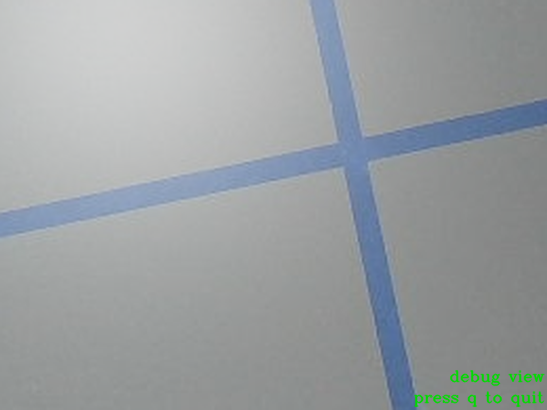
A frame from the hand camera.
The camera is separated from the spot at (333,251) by 394 mm.
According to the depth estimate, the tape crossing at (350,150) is 397 mm from the camera.
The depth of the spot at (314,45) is 402 mm.
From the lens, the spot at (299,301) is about 394 mm away.
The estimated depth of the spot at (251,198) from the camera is 400 mm.
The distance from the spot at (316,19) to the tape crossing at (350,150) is 56 mm.
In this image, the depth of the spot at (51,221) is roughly 408 mm.
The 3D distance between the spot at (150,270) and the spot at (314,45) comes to 114 mm.
